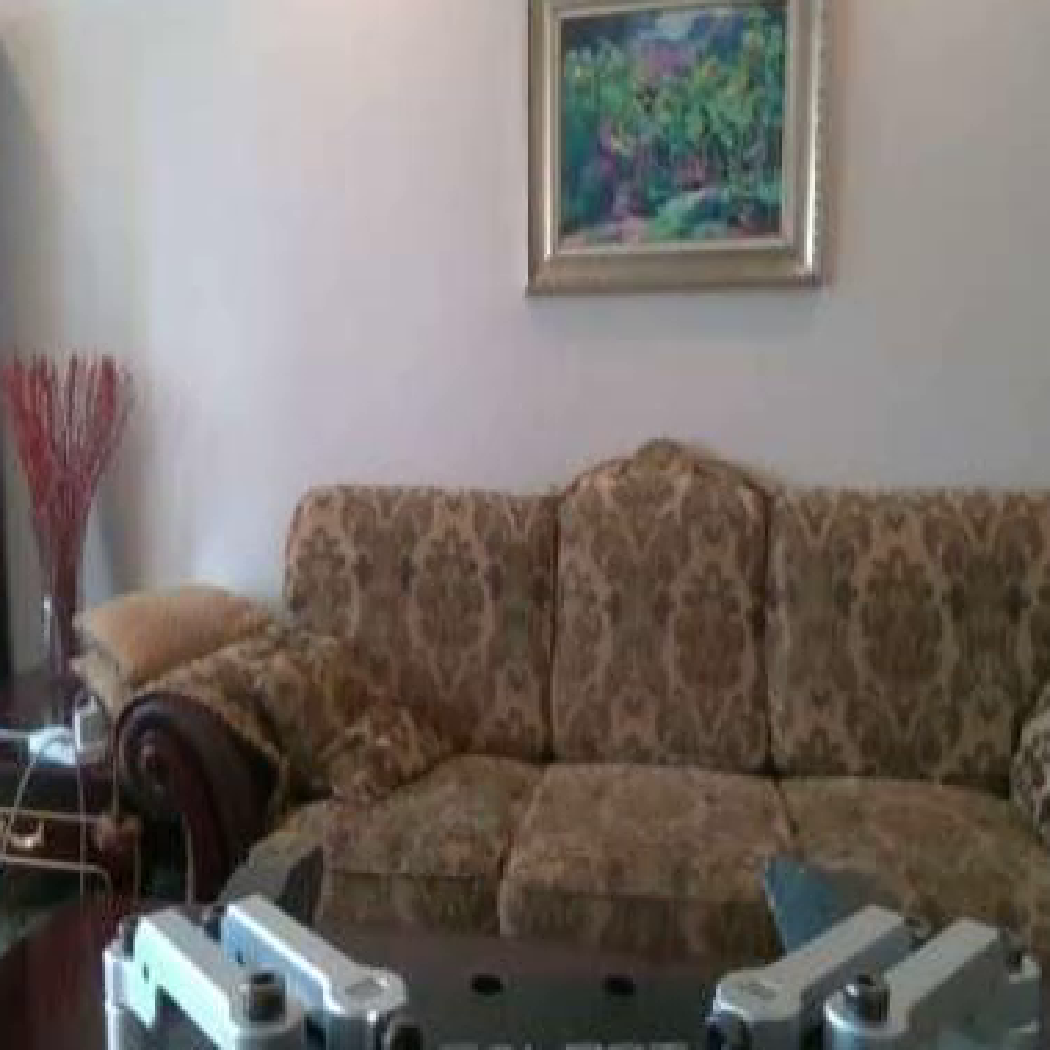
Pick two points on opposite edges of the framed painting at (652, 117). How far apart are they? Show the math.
True span ≈ 77.7 cm
Edge pixels: (531, 117), (822, 117)
Span in pixels = 822 - 531 = 291 px
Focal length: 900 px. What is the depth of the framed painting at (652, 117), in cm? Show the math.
Depth = focal length * true span / span in pixels = 900 * 77.7 / 291 = 240.3 cm
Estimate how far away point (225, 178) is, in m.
2.76
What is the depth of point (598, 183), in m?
2.52
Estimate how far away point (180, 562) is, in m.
2.90
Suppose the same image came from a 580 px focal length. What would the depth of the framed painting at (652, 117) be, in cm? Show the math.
Depth = focal length * true span / span in pixels = 580 * 77.7 / 291 = 154.9 cm
